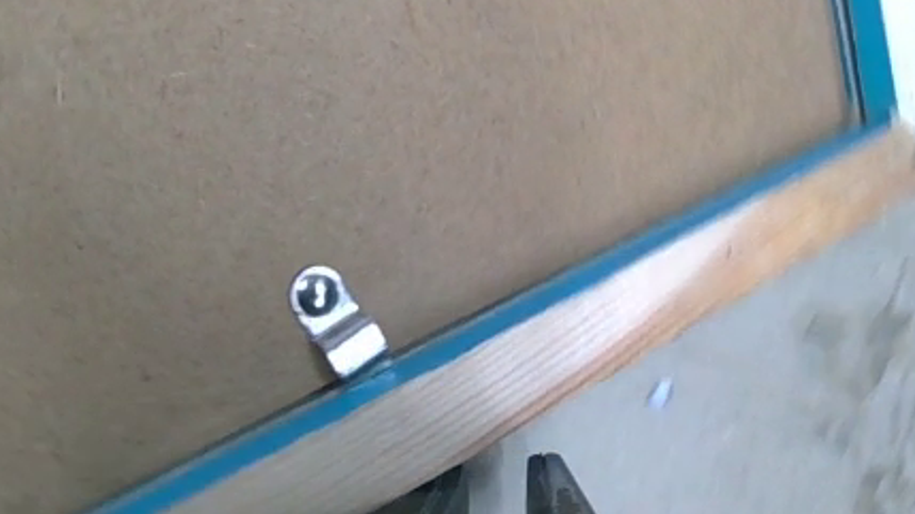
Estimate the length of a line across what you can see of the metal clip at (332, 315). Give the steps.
Physical size ≈ 1.8 cm
Endpoints: (300, 271), (368, 366)
Size in the image = √((368 - 300)² + (366 - 271)²) = 117 px
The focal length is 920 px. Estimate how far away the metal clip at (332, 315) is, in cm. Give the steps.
Distance from the camera = focal length · physical size / size in the image = 920 · 1.8 / 117 = 14.2 cm
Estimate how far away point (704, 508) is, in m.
0.19
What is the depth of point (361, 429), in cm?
14.2
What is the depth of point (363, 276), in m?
0.14
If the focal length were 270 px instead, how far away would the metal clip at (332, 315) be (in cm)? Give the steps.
Distance from the camera = focal length · physical size / size in the image = 270 · 1.8 / 117 = 4.2 cm
